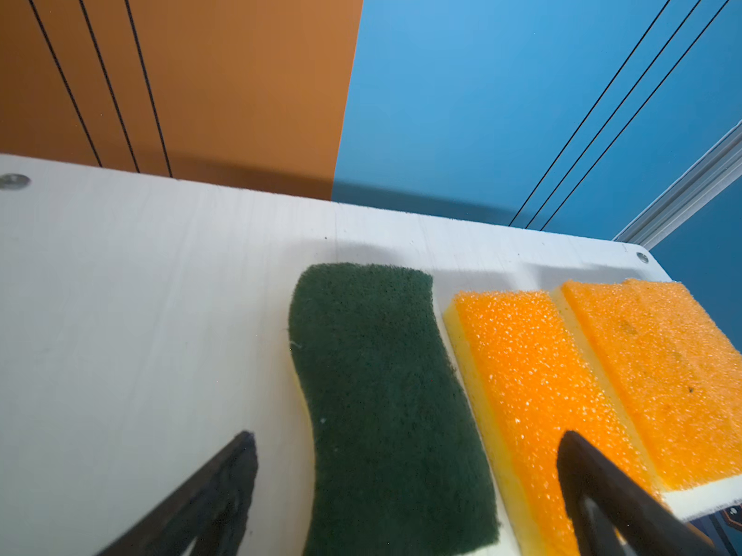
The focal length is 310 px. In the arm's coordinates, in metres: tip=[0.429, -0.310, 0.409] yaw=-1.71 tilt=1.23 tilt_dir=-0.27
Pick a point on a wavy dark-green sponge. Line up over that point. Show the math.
Wavy dark-green sponge: at (384, 385)
Where the gripper would land: (387, 468)
Error right in the image ≈ -0.002 m
Error up in the image ≈ 0.027 m
Image right, in the arm's axes = (cos(yaw), sin(yaw)) = (cos(-1.71), sin(-1.71)) = (-0.139, -0.990)
Image up, in the arm's axes = (-sin(yaw), cos(yaw)) = (0.990, -0.139)
Move = error right × image right + error up × image up = -0.002 × (-0.139, -0.990) + 0.027 × (0.990, -0.139) = (0.027, -0.002) m
Target = tip + move = (0.429, -0.310) + (0.027, -0.002) = (0.456, -0.312) m
Distance to move = √(0.027² + (-0.002)²) = 0.027 m
Lined up before the move (within 0.02 m)? 0.027 ≥ 0.02, so no
